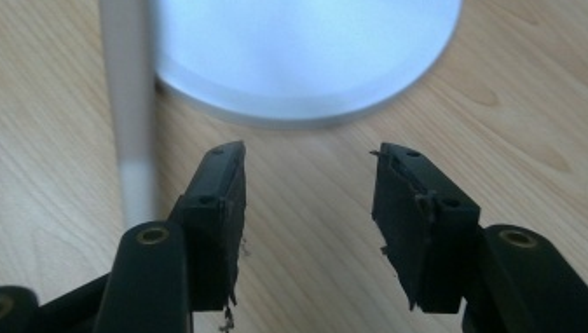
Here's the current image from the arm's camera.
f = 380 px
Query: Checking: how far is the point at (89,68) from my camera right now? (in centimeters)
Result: 18.9 centimeters
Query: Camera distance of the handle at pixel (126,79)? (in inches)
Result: 6.5 inches
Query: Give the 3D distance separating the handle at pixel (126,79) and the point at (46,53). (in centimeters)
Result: 6.3 centimeters
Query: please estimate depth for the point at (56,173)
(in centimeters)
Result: 17.3 centimeters
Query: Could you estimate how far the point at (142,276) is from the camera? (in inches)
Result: 2.3 inches
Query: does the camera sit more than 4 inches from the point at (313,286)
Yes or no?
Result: Yes
